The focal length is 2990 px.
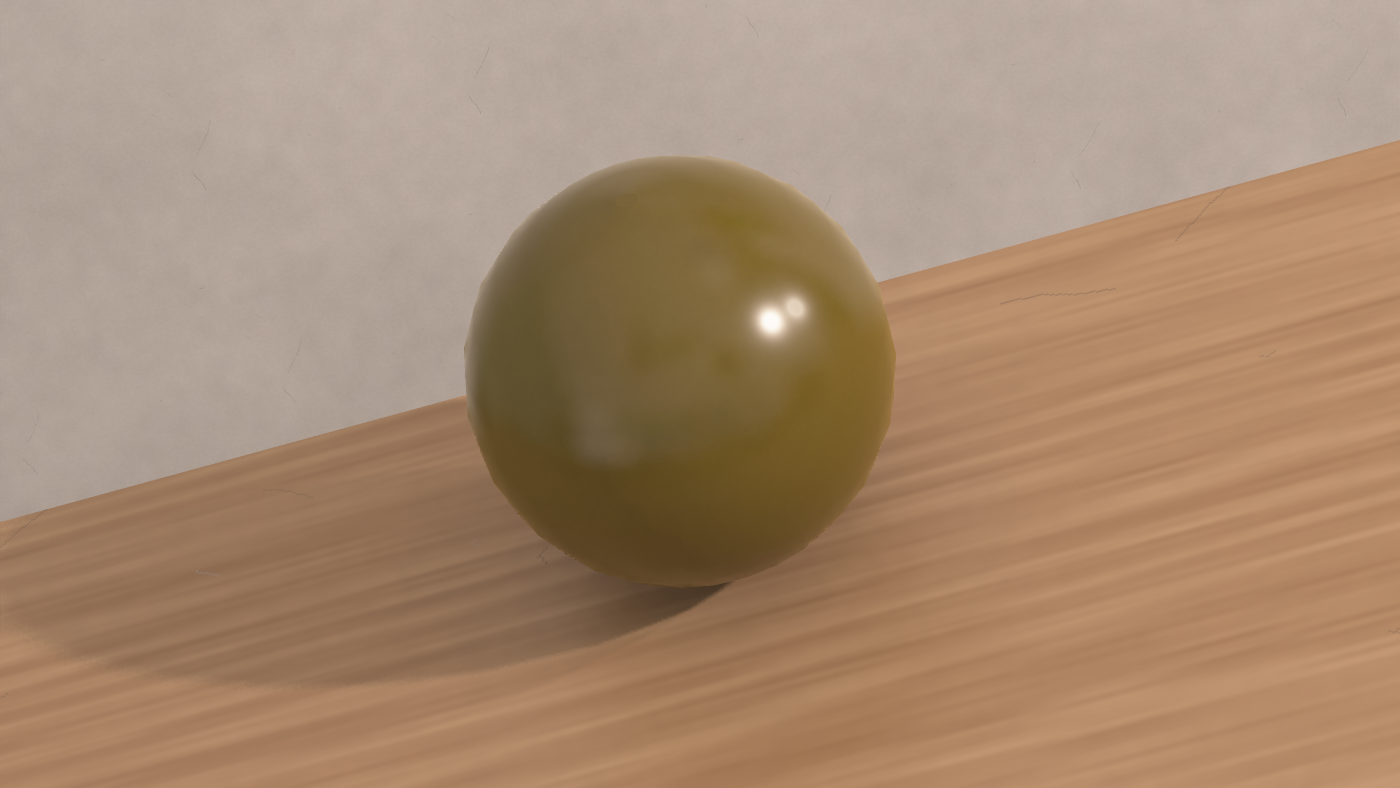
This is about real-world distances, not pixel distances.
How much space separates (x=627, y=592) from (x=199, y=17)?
13.02 inches

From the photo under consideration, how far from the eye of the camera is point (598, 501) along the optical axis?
0.37m

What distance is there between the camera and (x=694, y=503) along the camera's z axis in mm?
371

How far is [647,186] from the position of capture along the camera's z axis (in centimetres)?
37.8

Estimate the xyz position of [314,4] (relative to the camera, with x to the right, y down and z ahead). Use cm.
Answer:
(-9.0, -9.1, 69.9)

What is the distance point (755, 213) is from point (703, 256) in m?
0.01

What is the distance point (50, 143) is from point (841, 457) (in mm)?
383

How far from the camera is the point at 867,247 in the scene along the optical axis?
76.4 centimetres

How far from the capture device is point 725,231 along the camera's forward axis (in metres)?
0.37

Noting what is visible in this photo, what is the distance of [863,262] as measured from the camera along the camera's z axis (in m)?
0.39

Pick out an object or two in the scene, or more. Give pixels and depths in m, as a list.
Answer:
- ball (679,371): 0.365 m

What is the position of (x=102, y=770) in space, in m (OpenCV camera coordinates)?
(-0.081, 0.051, 0.403)

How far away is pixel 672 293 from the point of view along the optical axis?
1.203 feet

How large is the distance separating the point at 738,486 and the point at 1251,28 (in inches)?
15.91

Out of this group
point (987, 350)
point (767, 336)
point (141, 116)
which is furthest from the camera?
point (141, 116)

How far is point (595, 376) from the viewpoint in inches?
14.45

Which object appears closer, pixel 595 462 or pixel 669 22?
pixel 595 462

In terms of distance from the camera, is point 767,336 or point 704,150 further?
point 704,150
